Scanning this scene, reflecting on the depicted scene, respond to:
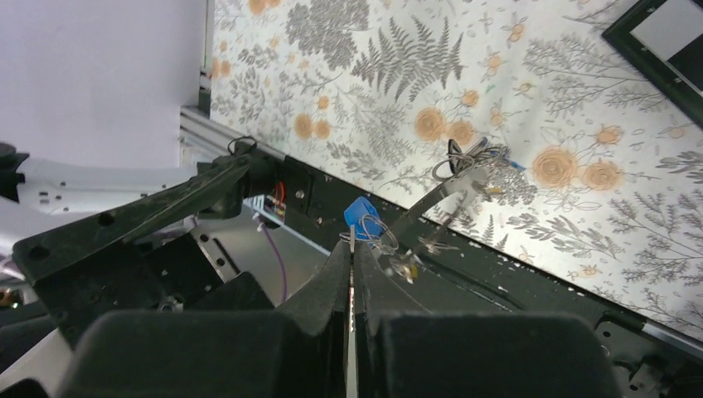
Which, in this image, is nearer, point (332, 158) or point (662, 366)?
point (662, 366)

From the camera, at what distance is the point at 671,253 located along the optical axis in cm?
32.3

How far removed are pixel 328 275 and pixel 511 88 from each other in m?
0.35

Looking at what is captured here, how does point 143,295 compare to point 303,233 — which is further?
point 303,233

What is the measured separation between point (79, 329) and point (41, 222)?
0.23 meters

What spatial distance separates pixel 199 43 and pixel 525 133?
68.4cm

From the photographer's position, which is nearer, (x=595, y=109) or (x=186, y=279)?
(x=186, y=279)

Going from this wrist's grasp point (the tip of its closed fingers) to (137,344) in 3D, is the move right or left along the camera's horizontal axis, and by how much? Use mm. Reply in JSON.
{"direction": "left", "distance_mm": 18}

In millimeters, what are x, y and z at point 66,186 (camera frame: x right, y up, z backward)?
(-351, 21, -431)

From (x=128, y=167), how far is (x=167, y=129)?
4.34 inches

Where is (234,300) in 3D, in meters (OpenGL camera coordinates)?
(-0.079, -0.064, -0.233)

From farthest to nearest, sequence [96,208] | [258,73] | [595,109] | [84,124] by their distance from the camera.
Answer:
[84,124] → [258,73] → [96,208] → [595,109]

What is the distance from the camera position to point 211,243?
0.25 meters

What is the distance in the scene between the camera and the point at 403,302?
0.08 meters

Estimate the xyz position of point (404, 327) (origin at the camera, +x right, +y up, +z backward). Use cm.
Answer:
(0.4, -1.1, -3.2)

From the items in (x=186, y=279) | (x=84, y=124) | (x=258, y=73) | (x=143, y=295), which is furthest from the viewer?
(x=84, y=124)

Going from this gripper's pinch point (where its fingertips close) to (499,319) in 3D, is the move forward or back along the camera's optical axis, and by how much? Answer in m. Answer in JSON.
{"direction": "back", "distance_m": 0.117}

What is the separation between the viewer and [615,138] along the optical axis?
33.1 cm

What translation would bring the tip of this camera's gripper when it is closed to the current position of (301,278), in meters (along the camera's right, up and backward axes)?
(-0.095, -0.115, -0.491)

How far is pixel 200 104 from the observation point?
76.0cm

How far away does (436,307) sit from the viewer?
1.579 feet

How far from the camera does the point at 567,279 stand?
0.38 m

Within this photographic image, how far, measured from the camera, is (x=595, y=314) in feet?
1.21

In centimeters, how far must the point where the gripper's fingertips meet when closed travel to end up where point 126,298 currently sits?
13.8

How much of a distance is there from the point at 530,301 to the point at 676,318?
0.409 ft

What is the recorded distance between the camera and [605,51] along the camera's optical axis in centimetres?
32.2

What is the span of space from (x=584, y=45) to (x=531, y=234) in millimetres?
193
